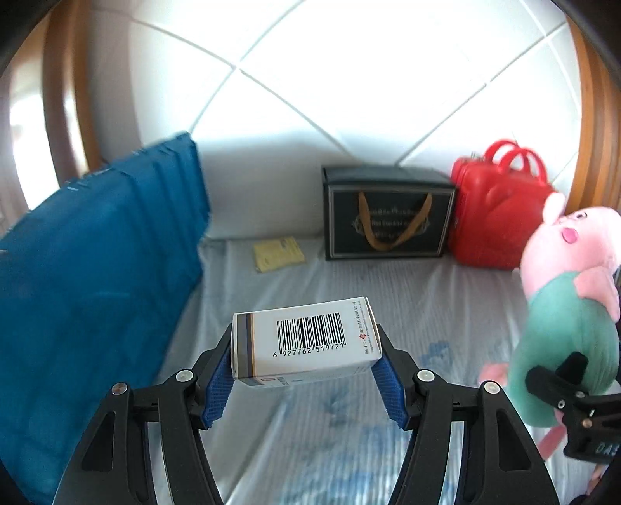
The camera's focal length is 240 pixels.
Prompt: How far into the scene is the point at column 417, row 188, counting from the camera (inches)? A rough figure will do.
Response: The point at column 417, row 188 is at a depth of 16 in.

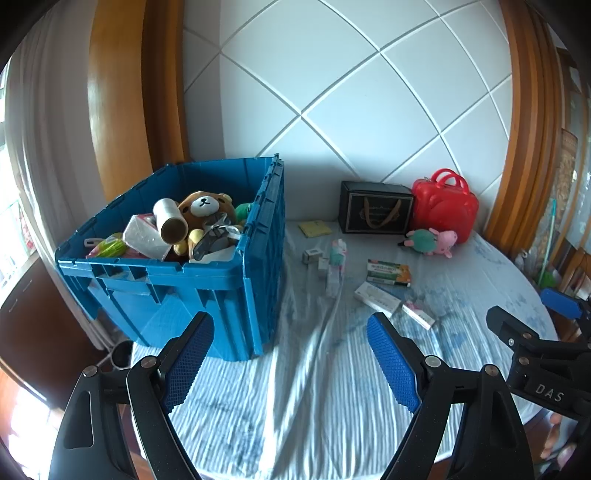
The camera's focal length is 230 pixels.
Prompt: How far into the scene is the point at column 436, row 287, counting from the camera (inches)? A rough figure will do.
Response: The point at column 436, row 287 is at a depth of 24 in.

